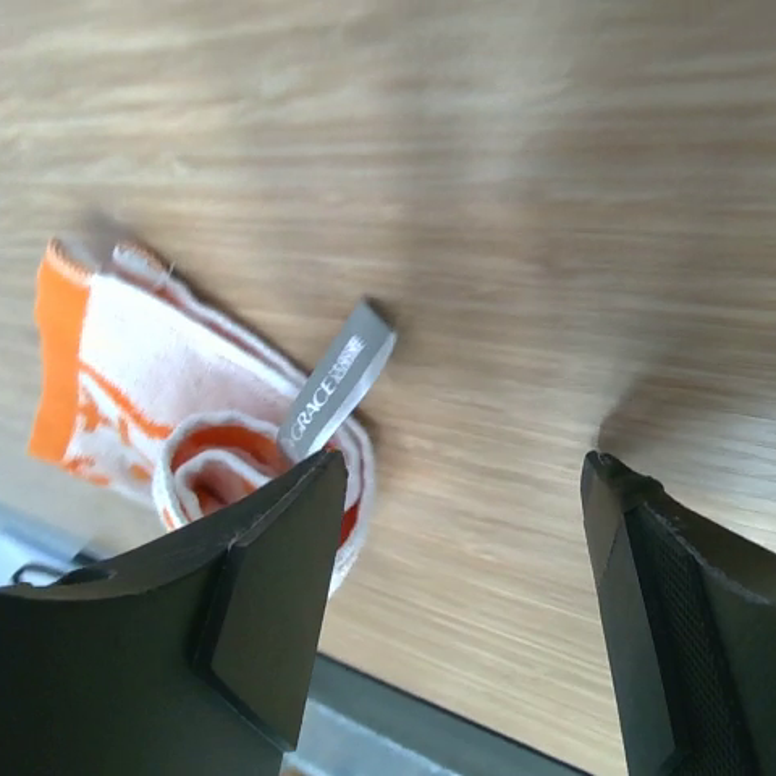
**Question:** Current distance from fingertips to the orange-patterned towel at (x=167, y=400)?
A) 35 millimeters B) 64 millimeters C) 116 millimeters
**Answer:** C) 116 millimeters

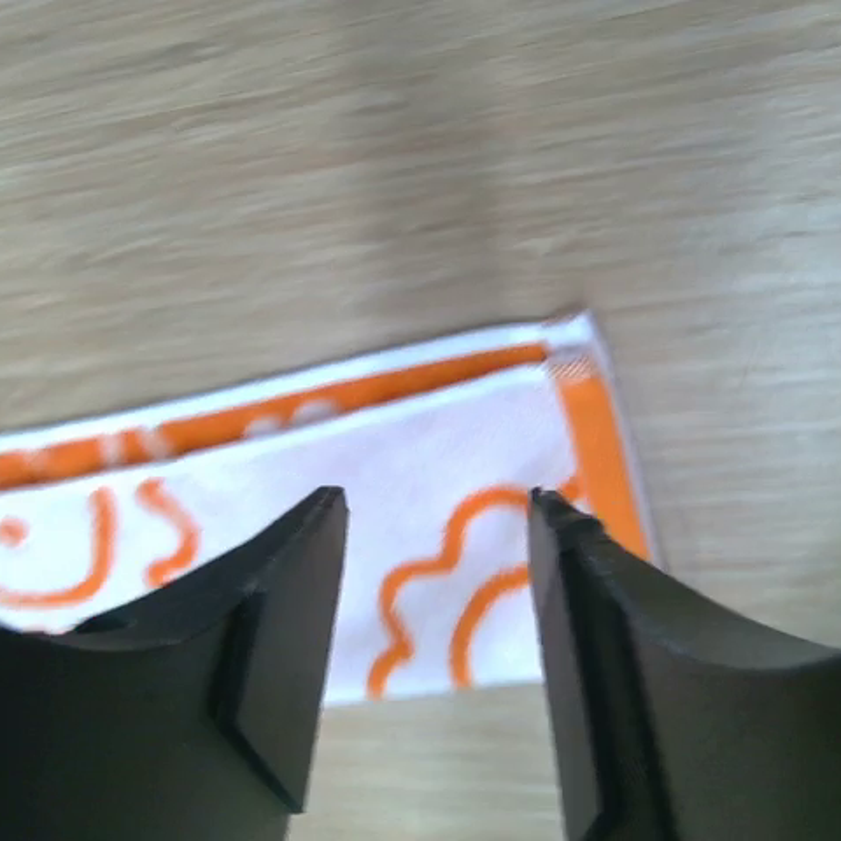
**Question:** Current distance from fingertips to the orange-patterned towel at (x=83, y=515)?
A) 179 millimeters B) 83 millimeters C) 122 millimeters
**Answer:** A) 179 millimeters

